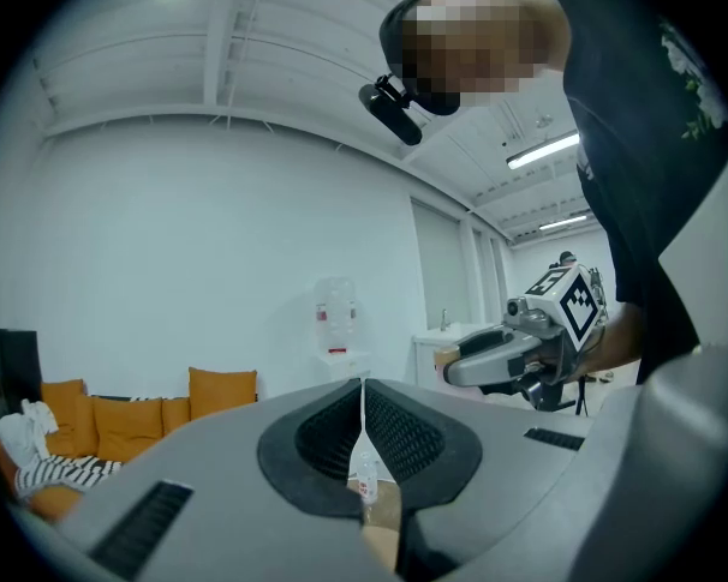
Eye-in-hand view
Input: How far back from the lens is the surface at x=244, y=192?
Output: around 1.15 m
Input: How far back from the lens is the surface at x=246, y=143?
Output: around 1.17 m
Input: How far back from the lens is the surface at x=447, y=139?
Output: around 1.76 m
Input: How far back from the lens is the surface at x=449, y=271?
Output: around 2.83 m
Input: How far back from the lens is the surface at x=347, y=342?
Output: around 1.16 m
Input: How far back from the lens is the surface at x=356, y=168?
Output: around 1.81 m
